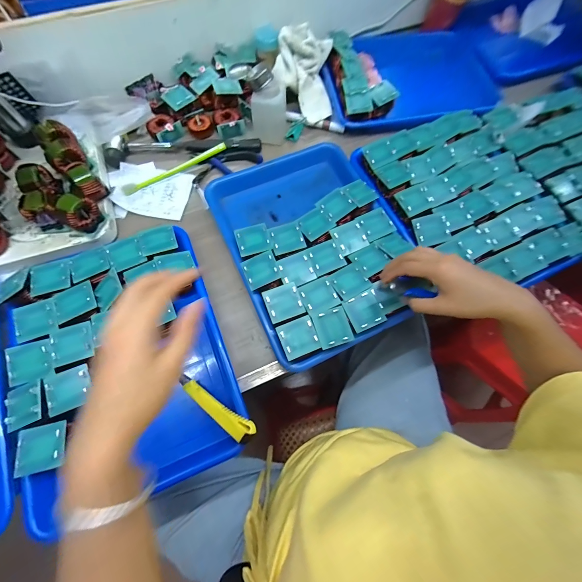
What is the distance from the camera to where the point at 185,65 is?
0.501 metres

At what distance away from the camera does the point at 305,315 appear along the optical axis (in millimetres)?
350

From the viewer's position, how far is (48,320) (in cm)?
33.6

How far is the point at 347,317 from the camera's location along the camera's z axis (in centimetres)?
35.1

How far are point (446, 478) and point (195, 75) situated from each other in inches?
26.53

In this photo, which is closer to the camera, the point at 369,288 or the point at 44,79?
the point at 369,288

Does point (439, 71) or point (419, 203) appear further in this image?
point (439, 71)

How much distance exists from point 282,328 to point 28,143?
54.7 cm

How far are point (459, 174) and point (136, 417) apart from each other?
57.1cm

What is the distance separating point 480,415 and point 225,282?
834 mm

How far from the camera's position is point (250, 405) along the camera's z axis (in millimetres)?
737

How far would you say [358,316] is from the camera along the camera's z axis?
0.352 meters

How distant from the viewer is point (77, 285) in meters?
0.353

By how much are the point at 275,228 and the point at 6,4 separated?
2.353 ft

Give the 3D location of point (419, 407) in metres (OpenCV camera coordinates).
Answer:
(0.223, 0.202, 0.464)

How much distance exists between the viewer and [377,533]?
0.564 feet

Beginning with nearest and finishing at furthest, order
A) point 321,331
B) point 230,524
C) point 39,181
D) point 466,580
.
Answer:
1. point 466,580
2. point 321,331
3. point 39,181
4. point 230,524

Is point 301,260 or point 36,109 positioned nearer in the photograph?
point 301,260

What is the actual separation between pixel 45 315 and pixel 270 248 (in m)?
0.297

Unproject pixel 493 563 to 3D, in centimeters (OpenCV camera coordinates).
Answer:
(11.1, 15.0, 14.7)

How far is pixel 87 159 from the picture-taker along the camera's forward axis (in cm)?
43.5

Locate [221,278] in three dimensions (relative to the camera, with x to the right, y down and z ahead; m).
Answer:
(-0.107, -0.020, 0.413)

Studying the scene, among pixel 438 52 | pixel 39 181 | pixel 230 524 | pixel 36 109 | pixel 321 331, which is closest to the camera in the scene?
pixel 321 331
